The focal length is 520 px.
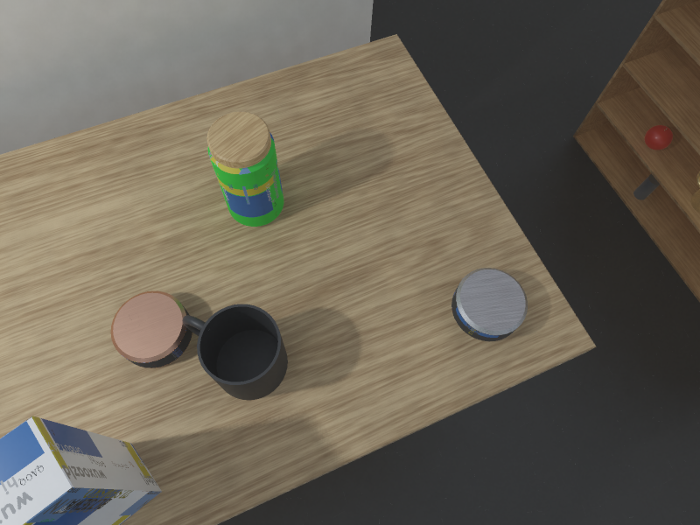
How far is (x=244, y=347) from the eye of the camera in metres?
0.62

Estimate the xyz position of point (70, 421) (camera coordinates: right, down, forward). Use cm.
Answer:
(-31.0, 17.6, 58.1)

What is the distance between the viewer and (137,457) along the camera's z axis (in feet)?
1.83

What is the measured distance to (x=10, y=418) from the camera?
581mm

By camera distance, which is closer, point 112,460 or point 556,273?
point 112,460

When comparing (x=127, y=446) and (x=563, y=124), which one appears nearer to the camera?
(x=127, y=446)

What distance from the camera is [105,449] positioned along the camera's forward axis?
48.2 cm

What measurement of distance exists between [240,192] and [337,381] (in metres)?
0.25

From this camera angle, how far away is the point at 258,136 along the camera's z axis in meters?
0.57

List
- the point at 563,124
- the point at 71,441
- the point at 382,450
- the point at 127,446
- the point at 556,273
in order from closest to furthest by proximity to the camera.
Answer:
the point at 71,441, the point at 127,446, the point at 382,450, the point at 556,273, the point at 563,124

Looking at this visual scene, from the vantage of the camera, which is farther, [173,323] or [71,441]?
[173,323]

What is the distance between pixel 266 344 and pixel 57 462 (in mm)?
274

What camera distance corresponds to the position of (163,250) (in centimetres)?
67.0

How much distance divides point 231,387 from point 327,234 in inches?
9.60

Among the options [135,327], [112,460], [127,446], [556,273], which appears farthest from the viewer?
[556,273]

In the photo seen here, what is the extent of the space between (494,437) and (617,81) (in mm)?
984

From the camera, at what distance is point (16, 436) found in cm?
37.9

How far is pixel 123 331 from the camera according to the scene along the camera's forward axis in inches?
23.20

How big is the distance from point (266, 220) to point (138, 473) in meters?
0.32

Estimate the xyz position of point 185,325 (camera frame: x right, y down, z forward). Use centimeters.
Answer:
(-18.1, 7.0, 57.9)

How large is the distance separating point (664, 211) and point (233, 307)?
1.41 meters

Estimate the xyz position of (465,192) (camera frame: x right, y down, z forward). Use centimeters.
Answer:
(15.9, -9.7, 71.9)

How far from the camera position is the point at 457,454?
47.97 inches
